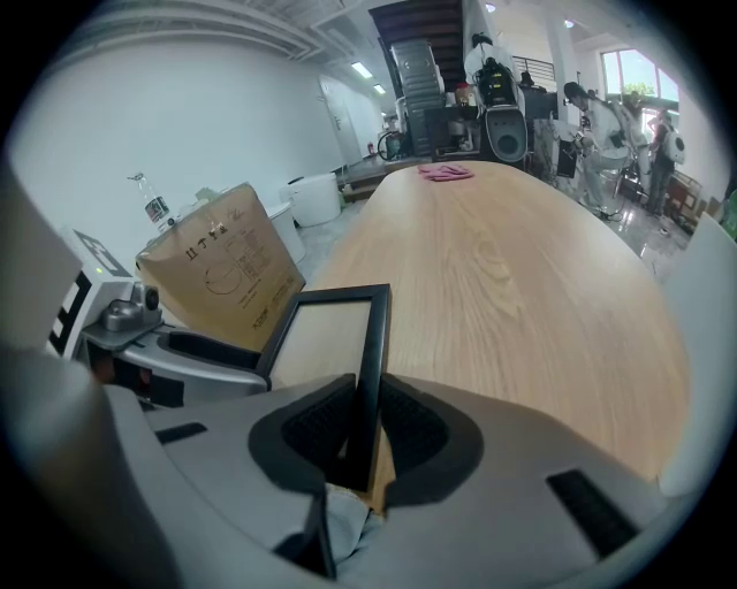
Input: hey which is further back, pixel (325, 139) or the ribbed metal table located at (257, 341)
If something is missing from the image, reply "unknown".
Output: unknown
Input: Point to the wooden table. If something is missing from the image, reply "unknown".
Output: (517, 276)
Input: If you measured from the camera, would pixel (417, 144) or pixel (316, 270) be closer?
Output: Pixel (316, 270).
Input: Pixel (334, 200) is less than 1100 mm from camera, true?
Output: No.
